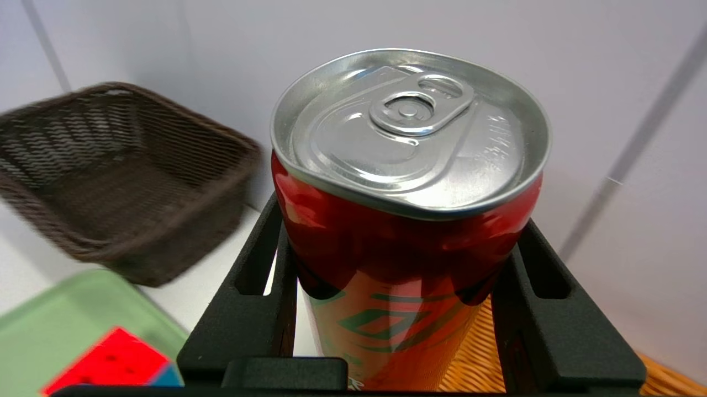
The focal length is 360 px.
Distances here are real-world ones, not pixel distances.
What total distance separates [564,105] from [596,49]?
0.04m

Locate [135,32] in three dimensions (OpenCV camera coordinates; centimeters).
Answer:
(-27.5, -20.9, 44.1)

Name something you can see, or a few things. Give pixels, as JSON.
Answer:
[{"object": "can", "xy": [409, 220]}]

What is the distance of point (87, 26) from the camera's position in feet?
1.60

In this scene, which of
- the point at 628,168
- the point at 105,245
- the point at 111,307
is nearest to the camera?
the point at 628,168

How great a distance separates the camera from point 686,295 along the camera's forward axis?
247 millimetres

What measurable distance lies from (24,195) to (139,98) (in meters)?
0.21

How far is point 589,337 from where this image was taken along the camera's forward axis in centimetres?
7.1

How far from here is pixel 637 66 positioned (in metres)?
0.20

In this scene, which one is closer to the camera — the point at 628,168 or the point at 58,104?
the point at 628,168

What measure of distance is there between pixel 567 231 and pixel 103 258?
36.1 cm

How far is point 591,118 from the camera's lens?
0.745ft

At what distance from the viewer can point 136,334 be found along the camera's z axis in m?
0.33

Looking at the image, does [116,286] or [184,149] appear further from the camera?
[184,149]

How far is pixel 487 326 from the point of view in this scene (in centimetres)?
32.6

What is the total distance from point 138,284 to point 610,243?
0.42 m

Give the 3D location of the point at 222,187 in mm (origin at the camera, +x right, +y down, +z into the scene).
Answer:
(-125, -13, 337)

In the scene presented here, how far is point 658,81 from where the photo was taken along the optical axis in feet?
0.66
